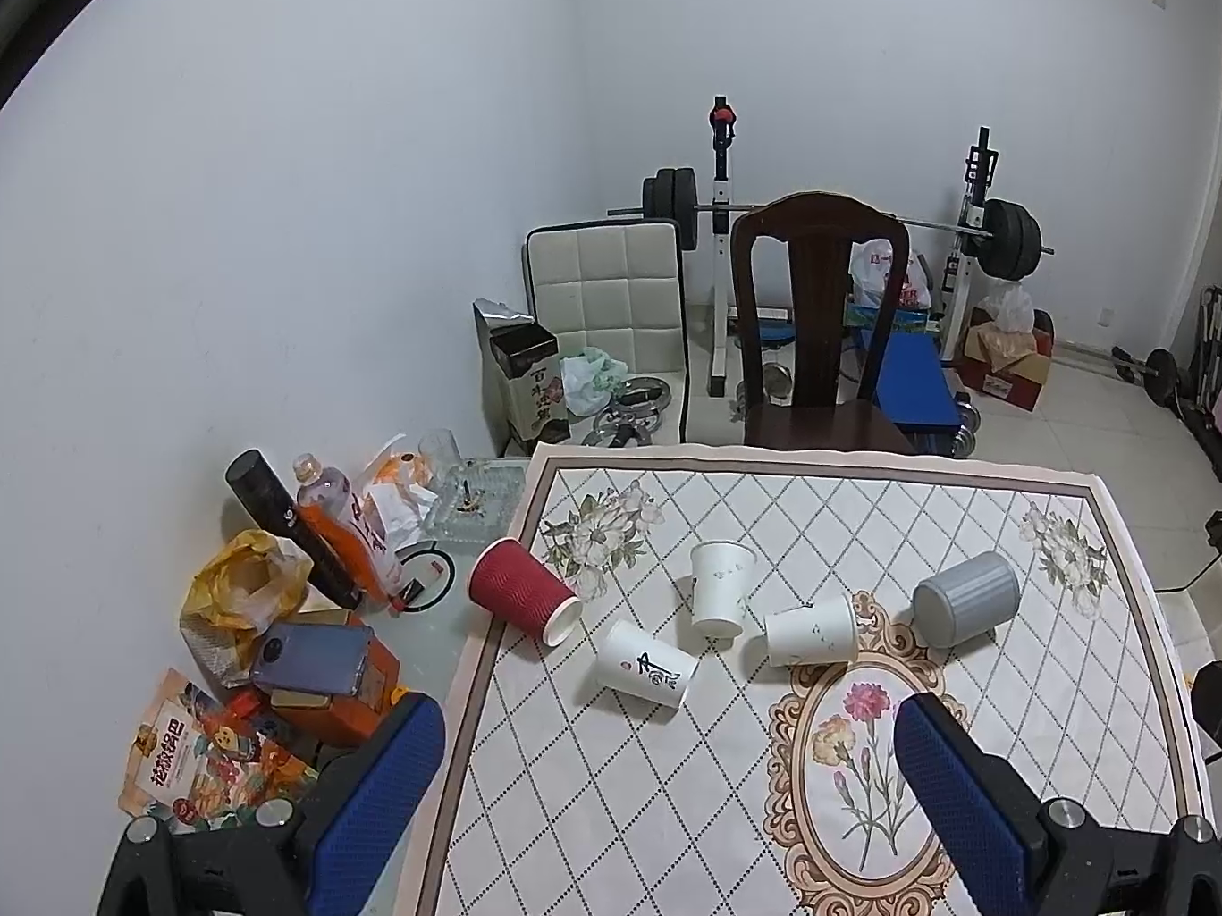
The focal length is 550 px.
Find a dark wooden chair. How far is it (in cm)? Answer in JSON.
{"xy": [819, 323], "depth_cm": 119.1}
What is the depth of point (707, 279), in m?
2.17
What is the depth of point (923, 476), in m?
0.72
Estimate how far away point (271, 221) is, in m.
0.47
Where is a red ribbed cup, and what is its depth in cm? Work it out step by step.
Position in the image: (524, 590)
Opposite edges: (507, 623), (545, 566)
Span in the image = √((545 − 507)² + (623 − 566)²) = 69 px
Real span ≈ 7.4 cm
Distance = focal length × real span / span in the image = 550 × 7.4 / 69 = 59.0 cm
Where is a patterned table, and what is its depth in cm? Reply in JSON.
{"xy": [662, 824], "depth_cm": 46.1}
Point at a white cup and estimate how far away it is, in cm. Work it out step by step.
Position in the image: (720, 592)
Opposite edges: (722, 641), (724, 541)
Span in the image = √((724 − 722)² + (641 − 541)²) = 100 px
Real span ≈ 10.6 cm
Distance = focal length × real span / span in the image = 550 × 10.6 / 100 = 58.3 cm
